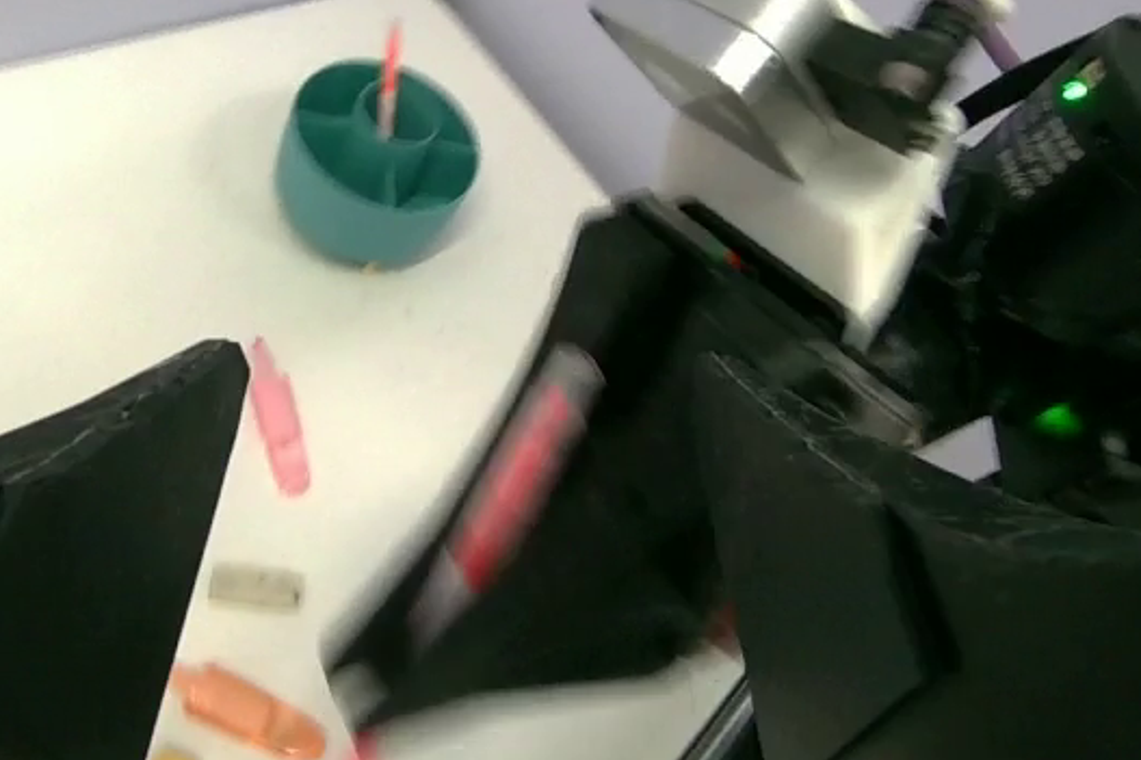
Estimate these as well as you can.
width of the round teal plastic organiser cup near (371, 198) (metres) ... 0.14
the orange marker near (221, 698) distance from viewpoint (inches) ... 19
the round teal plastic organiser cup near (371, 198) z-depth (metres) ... 0.65
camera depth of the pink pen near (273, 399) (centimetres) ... 59
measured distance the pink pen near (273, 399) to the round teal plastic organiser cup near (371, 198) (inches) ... 7
